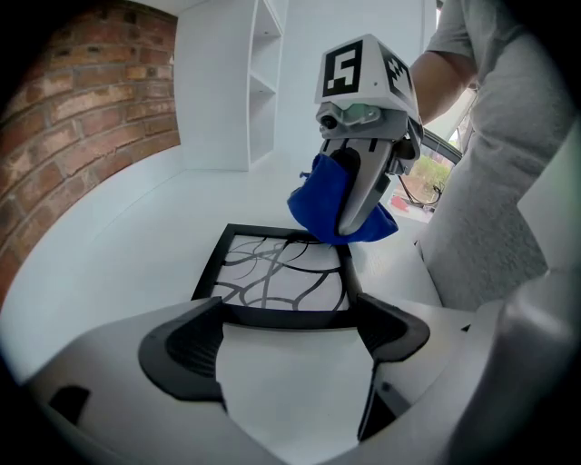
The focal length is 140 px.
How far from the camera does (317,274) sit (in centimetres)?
13.4

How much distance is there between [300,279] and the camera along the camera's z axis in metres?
0.129

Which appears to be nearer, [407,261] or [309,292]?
[309,292]

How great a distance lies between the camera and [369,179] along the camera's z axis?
0.108 m

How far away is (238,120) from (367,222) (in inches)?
14.03

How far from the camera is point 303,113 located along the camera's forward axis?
457mm

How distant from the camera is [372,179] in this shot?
4.18 inches

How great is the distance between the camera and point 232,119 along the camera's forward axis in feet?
0.858

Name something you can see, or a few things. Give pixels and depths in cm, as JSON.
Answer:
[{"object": "cloth", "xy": [328, 206], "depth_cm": 12.5}]

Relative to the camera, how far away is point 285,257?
147 millimetres

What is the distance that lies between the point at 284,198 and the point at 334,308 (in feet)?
0.642

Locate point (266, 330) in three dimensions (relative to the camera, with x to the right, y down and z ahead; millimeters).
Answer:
(-21, 79, 95)

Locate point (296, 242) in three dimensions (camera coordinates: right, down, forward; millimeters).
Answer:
(5, 13, 163)

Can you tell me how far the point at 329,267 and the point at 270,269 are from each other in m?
0.062

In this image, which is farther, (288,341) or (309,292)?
(309,292)

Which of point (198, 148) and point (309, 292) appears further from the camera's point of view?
point (198, 148)

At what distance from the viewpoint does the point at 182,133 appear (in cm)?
28.2

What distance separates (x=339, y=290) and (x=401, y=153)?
0.162m
